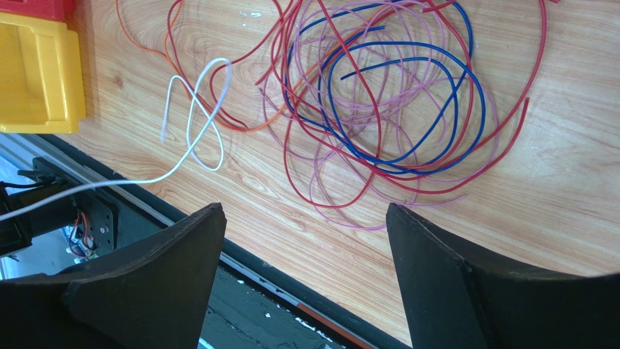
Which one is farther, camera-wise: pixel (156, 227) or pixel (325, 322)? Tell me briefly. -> Pixel (156, 227) is further.
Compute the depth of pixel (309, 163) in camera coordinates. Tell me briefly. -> It's about 0.252 m away.
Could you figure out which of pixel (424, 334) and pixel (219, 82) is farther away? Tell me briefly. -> Pixel (219, 82) is more distant.
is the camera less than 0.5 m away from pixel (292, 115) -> yes
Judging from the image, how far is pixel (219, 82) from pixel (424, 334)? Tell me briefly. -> Approximately 0.247 m.
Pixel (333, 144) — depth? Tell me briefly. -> 0.237 m or so.
